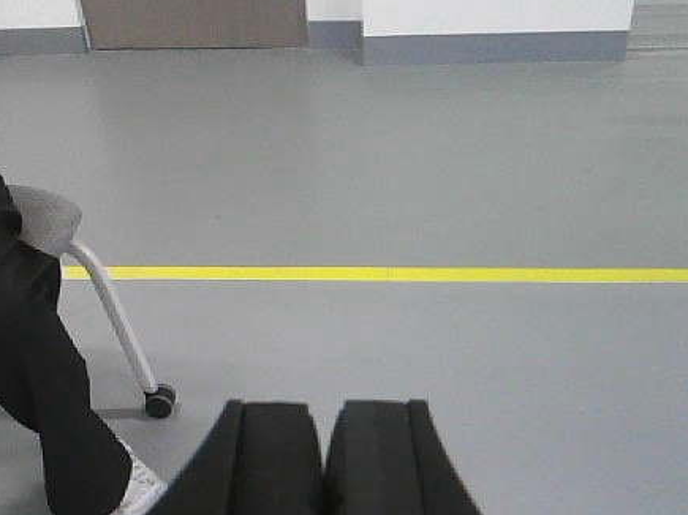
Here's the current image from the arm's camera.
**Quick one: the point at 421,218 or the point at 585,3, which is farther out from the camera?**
The point at 585,3

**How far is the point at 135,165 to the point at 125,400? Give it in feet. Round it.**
3 feet

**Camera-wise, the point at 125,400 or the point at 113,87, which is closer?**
The point at 125,400

